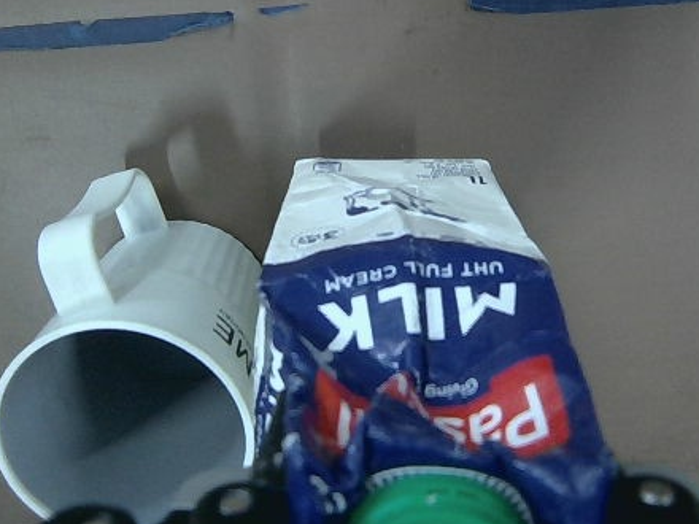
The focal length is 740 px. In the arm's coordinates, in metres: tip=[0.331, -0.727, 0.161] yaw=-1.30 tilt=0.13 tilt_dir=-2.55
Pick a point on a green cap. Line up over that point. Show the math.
Green cap: at (432, 518)
Where the gripper would land: (383, 220)
Offset right in the image ≈ -0.003 m
Offset up in the image ≈ 0.011 m, ignoring height (the point only appears below the landing spot because of the viewpoint)
Image right, in the arm's axes = (cos(yaw), sin(yaw)) = (cos(-1.30), sin(-1.30)) = (0.267, -0.964)
Image up, in the arm's axes = (-sin(yaw), cos(yaw)) = (0.964, 0.267)
Move = offset right × image right + offset up × image up = -0.003 × (0.267, -0.964) + 0.011 × (0.964, 0.267) = (0.010, 0.006) m
Goal = tip + move = (0.331, -0.727) + (0.010, 0.006) = (0.341, -0.721) m
Distance to move = √(0.010² + 0.006²) = 0.012 m
Lined up before the move (within 0.02 m)? 0.012 < 0.02, so yes
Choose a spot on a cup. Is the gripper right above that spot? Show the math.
Cup: at (134, 393)
Where the gripper would land: (383, 220)
Offset right in the image ≈ -0.105 m
Offset up in the image ≈ -0.063 m
Image right, in the arm's axes = (cos(yaw), sin(yaw)) = (cos(-1.30), sin(-1.30)) = (0.267, -0.964)
Image up, in the arm's axes = (-sin(yaw), cos(yaw)) = (0.964, 0.267)
Move = offset right × image right + offset up × image up = -0.105 × (0.267, -0.964) + (-0.063) × (0.964, 0.267) = (-0.089, 0.084) m
Goal = tip + move = (0.331, -0.727) + (-0.089, 0.084) = (0.242, -0.643) m
Distance to move = √((-0.089)² + 0.084²) = 0.122 m
Lined up (within 0.02 m)? 0.122 ≥ 0.02, so no
